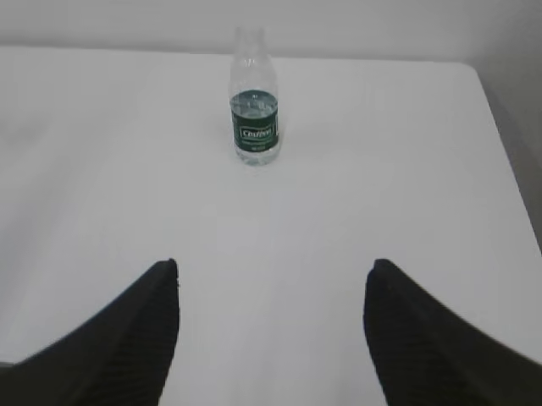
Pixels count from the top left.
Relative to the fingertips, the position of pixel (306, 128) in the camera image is higher.
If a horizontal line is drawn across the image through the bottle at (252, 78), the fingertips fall below it.
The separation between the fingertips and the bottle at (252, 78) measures 368 mm.
